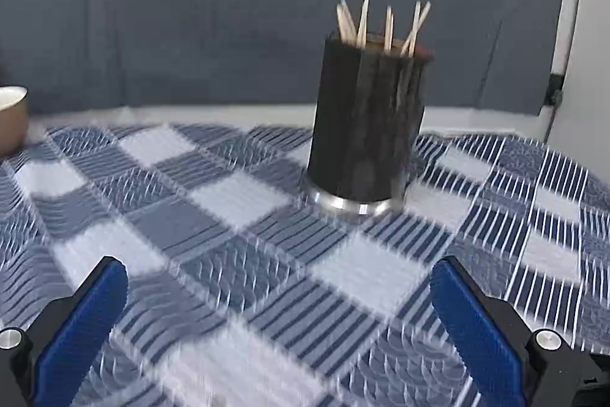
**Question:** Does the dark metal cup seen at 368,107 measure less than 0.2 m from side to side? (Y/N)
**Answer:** Y

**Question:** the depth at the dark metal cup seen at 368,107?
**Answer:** 32.0 cm

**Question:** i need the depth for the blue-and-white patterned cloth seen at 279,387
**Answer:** 18.9 cm

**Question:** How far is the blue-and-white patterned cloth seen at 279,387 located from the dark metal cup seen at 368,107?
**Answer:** 23.2 cm

